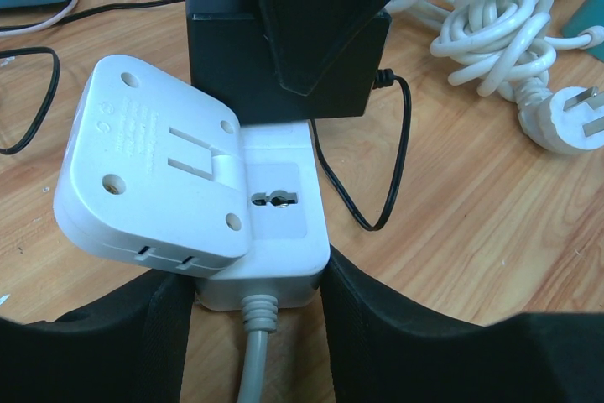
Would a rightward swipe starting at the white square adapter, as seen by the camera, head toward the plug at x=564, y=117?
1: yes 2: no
1: yes
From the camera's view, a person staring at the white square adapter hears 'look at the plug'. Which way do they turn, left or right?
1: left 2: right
2: right
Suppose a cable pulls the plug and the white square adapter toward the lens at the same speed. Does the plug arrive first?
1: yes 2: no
2: no
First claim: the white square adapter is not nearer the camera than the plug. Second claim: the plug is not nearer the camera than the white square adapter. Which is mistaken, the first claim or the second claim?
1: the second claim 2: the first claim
2: the first claim
